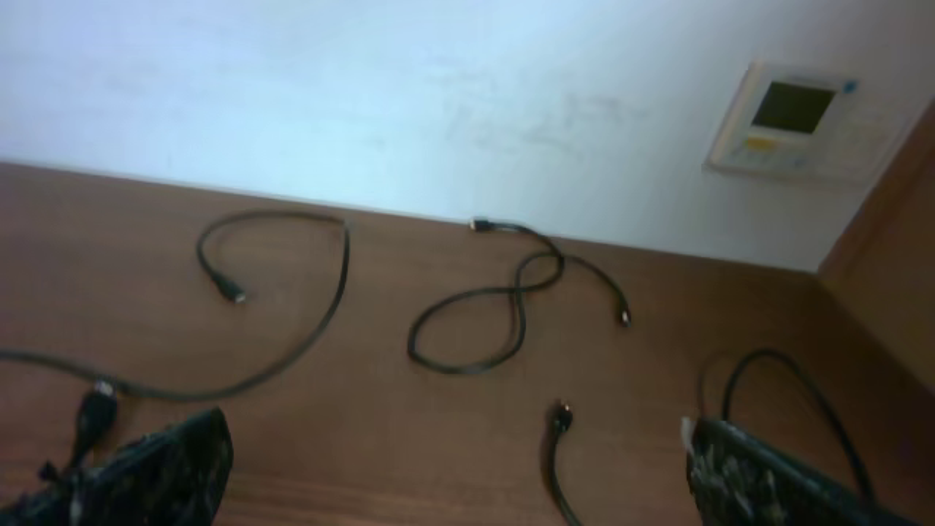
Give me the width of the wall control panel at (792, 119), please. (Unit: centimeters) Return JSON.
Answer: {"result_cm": 13.2}
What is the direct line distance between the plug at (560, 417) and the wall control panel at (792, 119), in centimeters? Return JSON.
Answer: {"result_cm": 45.9}
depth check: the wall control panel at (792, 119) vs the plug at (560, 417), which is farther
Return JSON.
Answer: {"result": "wall control panel"}
